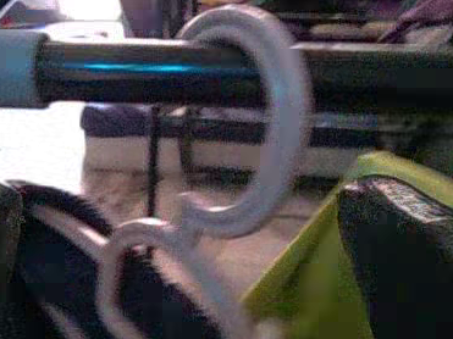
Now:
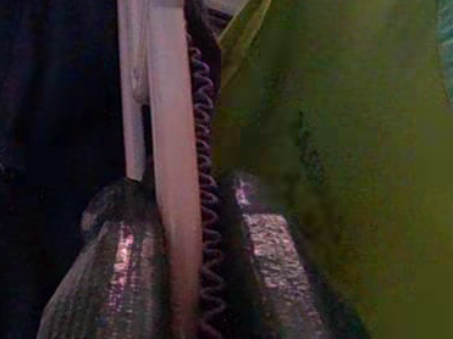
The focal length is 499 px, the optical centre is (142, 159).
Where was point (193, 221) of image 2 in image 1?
moved
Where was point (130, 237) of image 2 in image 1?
moved
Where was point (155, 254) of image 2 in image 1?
on the gripper
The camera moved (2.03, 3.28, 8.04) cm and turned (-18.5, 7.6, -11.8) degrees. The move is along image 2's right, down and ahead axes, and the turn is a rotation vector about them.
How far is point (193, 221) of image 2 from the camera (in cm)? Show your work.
Match in image 1: it moved, so can't triangulate
Estimated depth ≈ 7.2 cm
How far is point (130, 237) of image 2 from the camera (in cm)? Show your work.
Match in image 1: it moved, so can't triangulate
Estimated depth ≈ 6.8 cm
